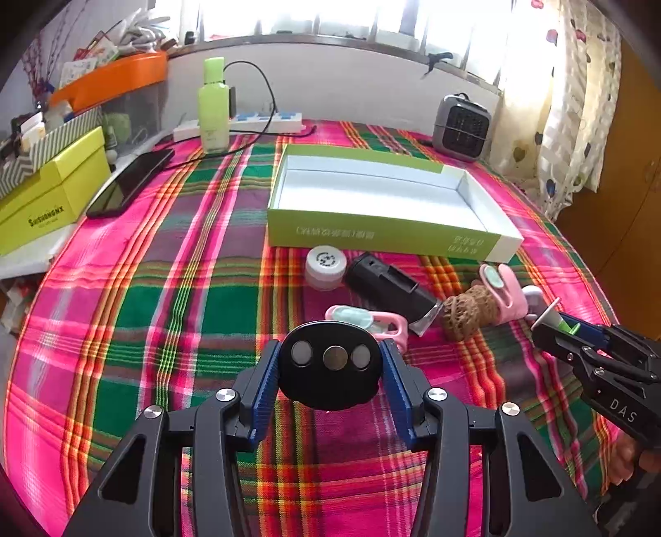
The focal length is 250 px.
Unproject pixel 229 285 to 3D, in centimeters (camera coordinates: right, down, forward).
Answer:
(-7.1, 0.3, 16.9)

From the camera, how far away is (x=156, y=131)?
0.433 m

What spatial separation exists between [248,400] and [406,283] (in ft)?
0.395

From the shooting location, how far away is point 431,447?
0.202ft

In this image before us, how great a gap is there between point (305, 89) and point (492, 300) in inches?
24.03

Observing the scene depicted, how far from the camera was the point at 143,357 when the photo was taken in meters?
0.124

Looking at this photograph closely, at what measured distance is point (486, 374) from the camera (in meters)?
0.141

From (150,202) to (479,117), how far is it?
0.564 metres

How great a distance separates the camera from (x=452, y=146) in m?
0.418

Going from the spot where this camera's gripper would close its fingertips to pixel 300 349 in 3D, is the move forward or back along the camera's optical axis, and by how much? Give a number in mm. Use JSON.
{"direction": "back", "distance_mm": 24}

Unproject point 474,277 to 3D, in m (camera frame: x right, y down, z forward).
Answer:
(0.129, -0.003, 0.201)

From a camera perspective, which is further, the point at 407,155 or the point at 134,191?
the point at 407,155

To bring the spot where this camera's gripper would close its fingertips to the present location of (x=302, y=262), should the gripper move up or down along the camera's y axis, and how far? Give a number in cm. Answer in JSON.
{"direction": "up", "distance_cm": 4.9}

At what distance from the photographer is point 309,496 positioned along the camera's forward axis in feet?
0.295

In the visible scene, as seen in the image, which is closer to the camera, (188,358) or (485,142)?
(188,358)

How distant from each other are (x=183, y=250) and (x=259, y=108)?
1.680ft

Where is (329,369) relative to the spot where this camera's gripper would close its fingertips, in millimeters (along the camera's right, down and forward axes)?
(0, 3, -27)

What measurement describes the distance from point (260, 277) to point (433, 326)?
0.415ft

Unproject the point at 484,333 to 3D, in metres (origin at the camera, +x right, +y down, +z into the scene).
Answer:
(0.117, 0.040, 0.165)

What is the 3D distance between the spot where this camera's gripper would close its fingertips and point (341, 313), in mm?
20

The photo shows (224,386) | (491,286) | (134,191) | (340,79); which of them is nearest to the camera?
(224,386)

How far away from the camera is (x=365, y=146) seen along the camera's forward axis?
1.274 feet

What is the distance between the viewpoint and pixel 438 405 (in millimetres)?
69

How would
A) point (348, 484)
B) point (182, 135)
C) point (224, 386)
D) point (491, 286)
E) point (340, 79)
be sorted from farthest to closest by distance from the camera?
1. point (340, 79)
2. point (182, 135)
3. point (491, 286)
4. point (224, 386)
5. point (348, 484)

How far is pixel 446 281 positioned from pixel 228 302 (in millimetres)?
167

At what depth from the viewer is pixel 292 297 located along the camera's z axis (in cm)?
16.9
